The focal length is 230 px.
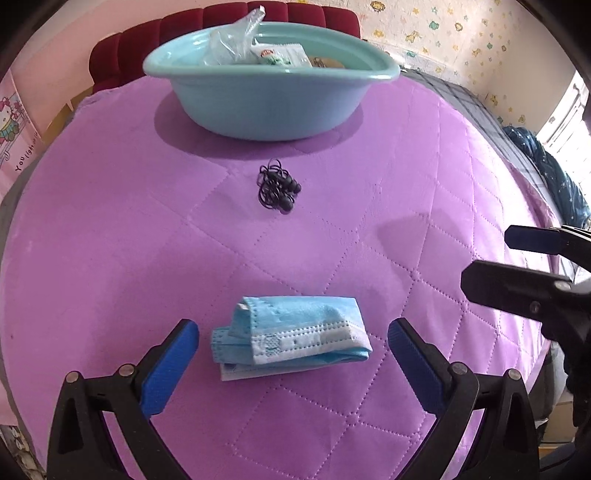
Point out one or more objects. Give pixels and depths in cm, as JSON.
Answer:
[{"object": "teal basin", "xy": [273, 107], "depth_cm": 14.7}, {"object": "folded blue face mask", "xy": [291, 334], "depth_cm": 10.8}]

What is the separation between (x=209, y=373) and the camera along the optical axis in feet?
0.407

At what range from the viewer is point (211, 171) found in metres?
0.185

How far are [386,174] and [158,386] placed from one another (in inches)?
9.42

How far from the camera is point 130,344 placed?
0.121 m

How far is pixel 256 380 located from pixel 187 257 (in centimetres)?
9.7

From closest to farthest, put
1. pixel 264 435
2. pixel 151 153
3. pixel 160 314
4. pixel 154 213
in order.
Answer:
pixel 264 435 → pixel 160 314 → pixel 154 213 → pixel 151 153

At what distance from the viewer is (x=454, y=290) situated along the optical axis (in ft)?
0.524

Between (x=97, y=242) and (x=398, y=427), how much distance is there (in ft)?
0.937

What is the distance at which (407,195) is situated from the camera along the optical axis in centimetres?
19.4

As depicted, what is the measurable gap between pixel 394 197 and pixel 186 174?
192 millimetres

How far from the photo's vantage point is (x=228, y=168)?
18.8 cm

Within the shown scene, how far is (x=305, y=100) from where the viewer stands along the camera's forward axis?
5.60 inches

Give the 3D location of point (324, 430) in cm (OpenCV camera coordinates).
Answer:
(2.2, 11.5, 11.5)

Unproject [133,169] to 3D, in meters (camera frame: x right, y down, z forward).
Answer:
(-0.160, -0.087, 0.178)

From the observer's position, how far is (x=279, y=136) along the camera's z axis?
7.44 inches

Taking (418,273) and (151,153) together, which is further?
(151,153)

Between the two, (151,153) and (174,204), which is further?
(151,153)
